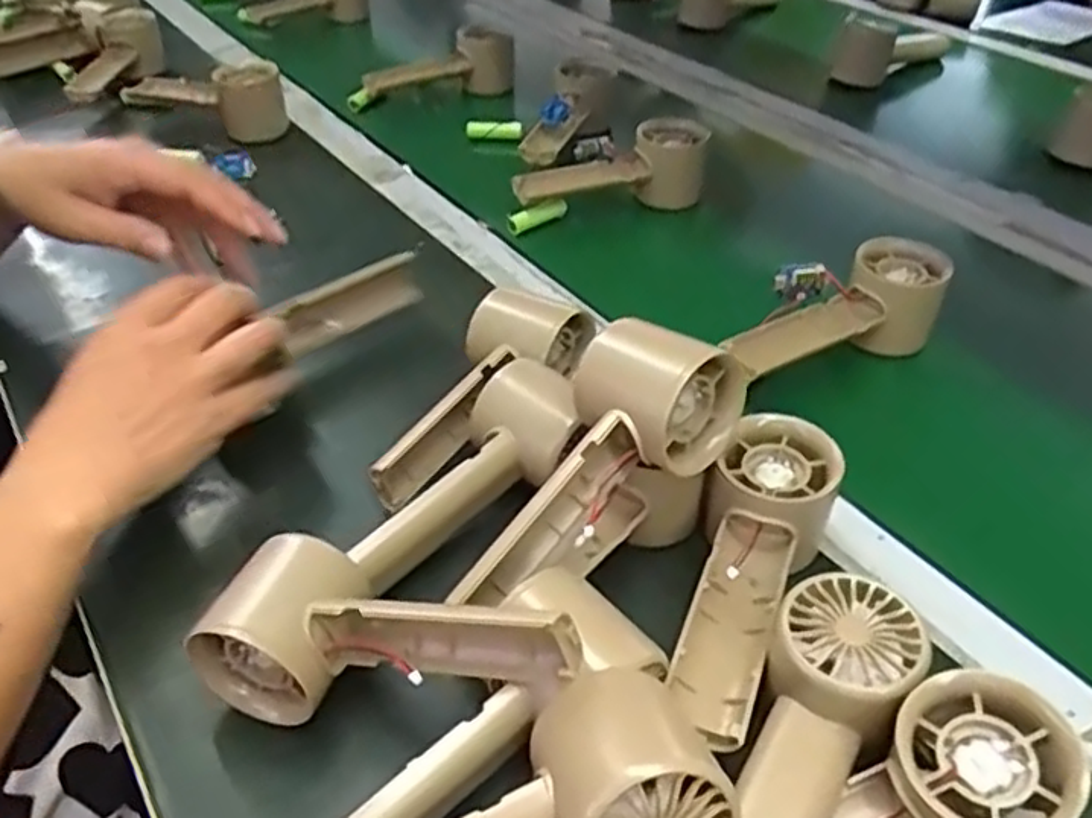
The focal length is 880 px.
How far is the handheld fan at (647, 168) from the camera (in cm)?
69.3
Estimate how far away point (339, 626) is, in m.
0.319
